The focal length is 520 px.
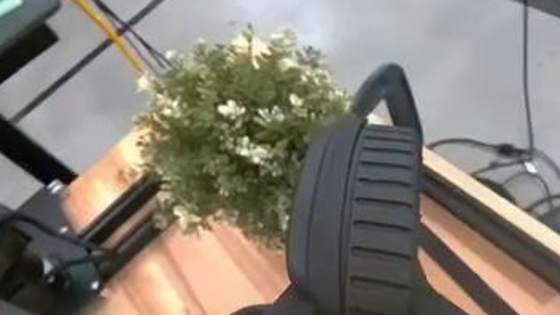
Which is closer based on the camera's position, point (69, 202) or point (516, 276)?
point (516, 276)

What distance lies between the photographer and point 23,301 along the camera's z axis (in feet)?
1.80

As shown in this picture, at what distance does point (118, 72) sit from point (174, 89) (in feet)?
7.21

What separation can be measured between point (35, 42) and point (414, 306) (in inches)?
30.53

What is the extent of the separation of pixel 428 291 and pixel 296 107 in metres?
0.28

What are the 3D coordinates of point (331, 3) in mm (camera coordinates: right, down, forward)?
(217, -625, 2170)

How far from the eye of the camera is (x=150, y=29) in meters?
2.62

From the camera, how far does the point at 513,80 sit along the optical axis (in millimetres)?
1586

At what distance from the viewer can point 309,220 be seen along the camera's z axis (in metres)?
0.10

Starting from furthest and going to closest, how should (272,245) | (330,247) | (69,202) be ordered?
1. (69,202)
2. (272,245)
3. (330,247)

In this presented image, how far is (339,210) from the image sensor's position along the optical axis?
97mm

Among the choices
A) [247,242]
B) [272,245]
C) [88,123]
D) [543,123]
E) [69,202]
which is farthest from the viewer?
[88,123]

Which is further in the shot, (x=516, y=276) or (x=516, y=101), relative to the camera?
(x=516, y=101)

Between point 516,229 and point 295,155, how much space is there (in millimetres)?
203

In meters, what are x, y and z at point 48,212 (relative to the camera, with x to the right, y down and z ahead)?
(-0.291, 0.070, 0.661)

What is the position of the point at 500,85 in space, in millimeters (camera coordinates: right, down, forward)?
(691, -225, 1596)

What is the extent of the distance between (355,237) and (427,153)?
0.44 metres

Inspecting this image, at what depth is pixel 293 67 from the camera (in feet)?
1.29

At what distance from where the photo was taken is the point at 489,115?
60.78 inches

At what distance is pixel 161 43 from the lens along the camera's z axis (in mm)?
2503

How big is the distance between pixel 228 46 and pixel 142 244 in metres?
0.30

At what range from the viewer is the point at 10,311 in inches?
22.89

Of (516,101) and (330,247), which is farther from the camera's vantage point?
(516,101)
